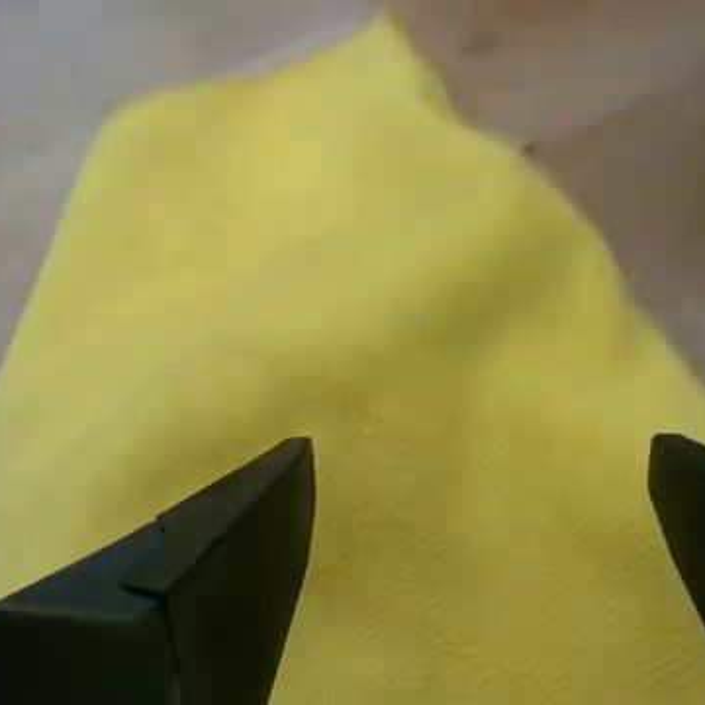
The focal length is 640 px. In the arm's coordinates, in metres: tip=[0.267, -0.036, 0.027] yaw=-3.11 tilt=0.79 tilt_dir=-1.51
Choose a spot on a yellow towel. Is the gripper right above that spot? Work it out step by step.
Yellow towel: pixel (326, 277)
Going straight down, the gripper lands at: (470, 519)
Gap right in the image ≈ -0.036 m
Gap up in the image ≈ 0.063 m
Image right, in the arm's axes = (cos(yaw), sin(yaw)) = (cos(-3.11), sin(-3.11)) = (-1.000, -0.032)
Image up, in the arm's axes = (-sin(yaw), cos(yaw)) = (0.032, -1.000)
Move = gap right · image right + gap up · image up = -0.036 · (-1.000, -0.032) + 0.063 · (0.032, -1.000) = (0.038, -0.062) m
New position = tip + move = (0.267, -0.036) + (0.038, -0.062) = (0.305, -0.098) m
Length of the move = √(0.038² + (-0.062)²) = 0.073 m
Lined up (within 0.02 m)? 0.073 ≥ 0.02, so no
